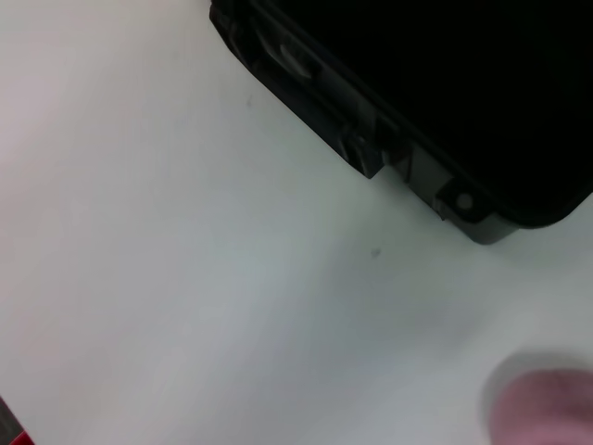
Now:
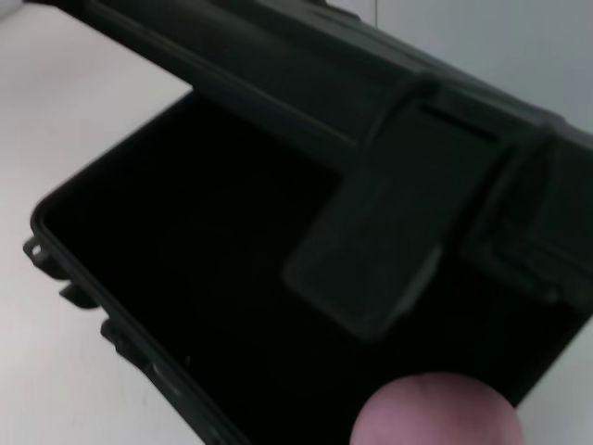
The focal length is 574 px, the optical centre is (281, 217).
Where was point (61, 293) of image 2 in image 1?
out of view
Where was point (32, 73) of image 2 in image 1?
out of view
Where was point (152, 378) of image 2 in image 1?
[262, 76]
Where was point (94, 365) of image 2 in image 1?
[191, 67]
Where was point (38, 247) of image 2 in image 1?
out of view
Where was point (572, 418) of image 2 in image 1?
out of view
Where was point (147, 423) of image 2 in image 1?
[256, 124]
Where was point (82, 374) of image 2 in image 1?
[180, 76]
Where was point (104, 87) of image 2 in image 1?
out of view
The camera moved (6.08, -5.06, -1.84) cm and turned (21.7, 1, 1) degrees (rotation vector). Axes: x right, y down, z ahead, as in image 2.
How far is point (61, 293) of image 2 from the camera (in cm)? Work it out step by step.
In image 1: out of view, so can't triangulate
Depth by eye ≈ 30.7 cm
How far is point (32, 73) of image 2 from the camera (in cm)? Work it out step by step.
In image 1: out of view, so can't triangulate
Depth by eye ≈ 57.8 cm
